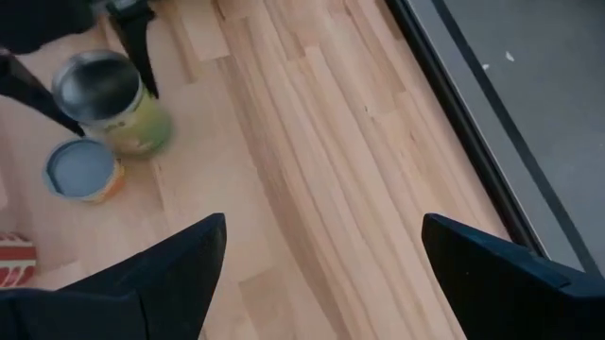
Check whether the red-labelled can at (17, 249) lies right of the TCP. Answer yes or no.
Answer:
No.
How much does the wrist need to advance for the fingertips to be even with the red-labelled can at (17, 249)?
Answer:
That'd be 147 mm.
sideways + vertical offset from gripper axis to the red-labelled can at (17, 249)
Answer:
The gripper should go 277 mm to the left and 113 mm down.
